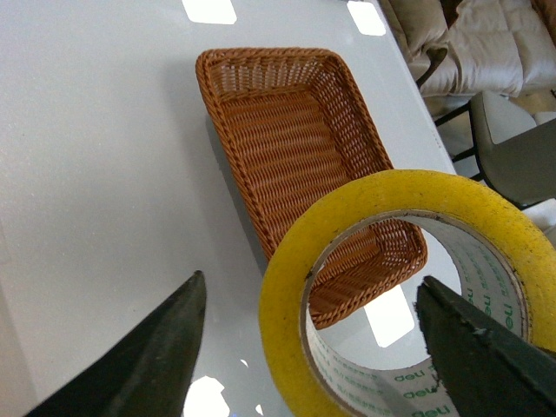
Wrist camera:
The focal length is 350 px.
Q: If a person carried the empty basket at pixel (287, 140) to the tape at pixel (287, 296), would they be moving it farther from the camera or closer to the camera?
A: closer
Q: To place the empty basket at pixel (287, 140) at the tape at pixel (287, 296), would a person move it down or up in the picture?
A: down
